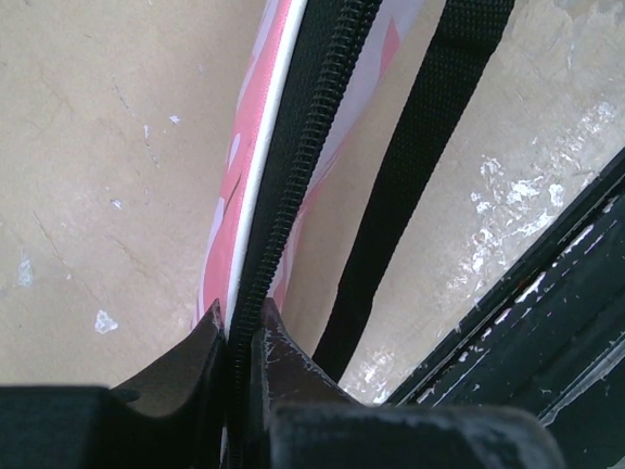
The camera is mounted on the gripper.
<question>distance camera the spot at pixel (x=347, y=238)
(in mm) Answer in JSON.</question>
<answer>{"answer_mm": 309}</answer>
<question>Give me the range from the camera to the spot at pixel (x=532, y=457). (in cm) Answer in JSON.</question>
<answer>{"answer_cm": 3.3}</answer>
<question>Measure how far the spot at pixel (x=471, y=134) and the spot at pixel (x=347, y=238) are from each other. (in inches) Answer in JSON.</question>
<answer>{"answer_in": 4.0}</answer>
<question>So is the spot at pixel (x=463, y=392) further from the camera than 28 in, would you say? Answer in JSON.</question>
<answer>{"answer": false}</answer>
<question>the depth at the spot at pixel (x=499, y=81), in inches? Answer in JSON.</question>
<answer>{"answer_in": 11.8}</answer>
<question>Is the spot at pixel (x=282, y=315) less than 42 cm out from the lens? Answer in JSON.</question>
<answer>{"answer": true}</answer>
